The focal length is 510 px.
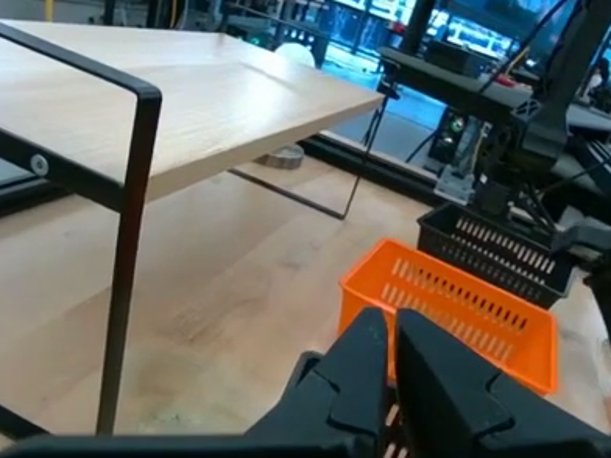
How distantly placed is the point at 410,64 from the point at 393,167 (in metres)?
0.510

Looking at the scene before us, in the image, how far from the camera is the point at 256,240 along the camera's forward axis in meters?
0.489

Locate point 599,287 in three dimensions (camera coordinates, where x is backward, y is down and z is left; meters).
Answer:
(-0.412, 0.050, -0.251)

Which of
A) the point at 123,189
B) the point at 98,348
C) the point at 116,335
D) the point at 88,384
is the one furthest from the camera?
the point at 98,348

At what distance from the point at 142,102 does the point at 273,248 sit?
0.327 m

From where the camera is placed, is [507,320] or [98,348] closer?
[98,348]

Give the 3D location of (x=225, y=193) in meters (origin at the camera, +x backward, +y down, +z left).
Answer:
(-0.561, -0.038, 0.087)

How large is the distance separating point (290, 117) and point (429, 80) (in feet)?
3.008

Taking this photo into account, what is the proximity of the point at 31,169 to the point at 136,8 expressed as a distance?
3.742 metres

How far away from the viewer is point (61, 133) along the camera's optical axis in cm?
19.8

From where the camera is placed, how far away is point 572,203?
36.67 inches

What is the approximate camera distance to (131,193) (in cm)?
17.7

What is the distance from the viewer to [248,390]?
1.029ft

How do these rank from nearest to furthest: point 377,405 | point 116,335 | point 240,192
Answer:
point 377,405
point 116,335
point 240,192

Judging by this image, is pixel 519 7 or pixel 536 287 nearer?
pixel 536 287

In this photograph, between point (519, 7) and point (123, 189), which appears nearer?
point (123, 189)

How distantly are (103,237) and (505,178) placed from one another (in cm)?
52.1

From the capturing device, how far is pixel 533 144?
63.5cm

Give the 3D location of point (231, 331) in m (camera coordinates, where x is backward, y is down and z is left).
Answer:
(-0.360, 0.072, 0.052)

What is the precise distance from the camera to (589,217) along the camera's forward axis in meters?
0.915

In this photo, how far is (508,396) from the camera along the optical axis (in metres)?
0.064

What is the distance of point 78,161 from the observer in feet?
0.597

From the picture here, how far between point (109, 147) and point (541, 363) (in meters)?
0.304
